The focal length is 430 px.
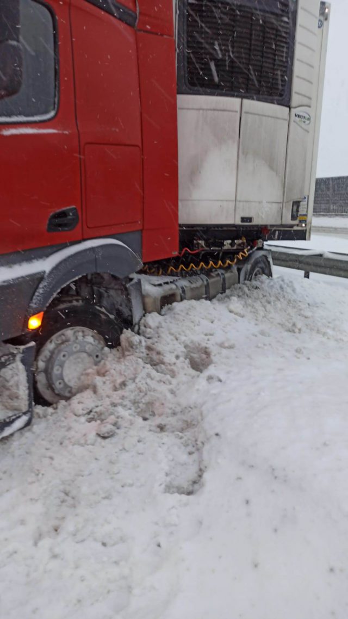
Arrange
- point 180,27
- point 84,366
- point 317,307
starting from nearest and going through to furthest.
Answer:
point 84,366 → point 180,27 → point 317,307

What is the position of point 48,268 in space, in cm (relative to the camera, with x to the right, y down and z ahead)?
(-84, -28, 290)

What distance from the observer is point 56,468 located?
2.82 metres

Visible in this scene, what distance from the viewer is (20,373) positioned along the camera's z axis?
2.80 meters

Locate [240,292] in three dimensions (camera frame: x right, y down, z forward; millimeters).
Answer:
(896, -232, 5871)

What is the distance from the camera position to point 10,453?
2945mm

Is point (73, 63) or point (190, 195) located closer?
point (73, 63)

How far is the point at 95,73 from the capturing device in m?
3.14

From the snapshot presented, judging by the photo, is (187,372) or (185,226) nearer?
(187,372)

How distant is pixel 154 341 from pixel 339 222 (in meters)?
20.3

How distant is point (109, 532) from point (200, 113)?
13.2 ft

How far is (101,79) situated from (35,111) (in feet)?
2.38

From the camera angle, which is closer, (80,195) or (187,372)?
(80,195)

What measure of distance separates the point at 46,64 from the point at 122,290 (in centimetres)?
181

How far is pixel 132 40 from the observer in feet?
11.3

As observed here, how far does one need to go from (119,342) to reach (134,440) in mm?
1045

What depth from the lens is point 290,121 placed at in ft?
17.4

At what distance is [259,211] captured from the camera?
17.3 feet

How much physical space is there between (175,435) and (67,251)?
151cm

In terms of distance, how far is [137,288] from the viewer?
157 inches

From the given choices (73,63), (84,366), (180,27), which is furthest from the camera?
(180,27)

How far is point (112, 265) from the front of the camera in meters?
3.50

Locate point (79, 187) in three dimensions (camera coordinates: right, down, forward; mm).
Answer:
(-670, -862, 3057)
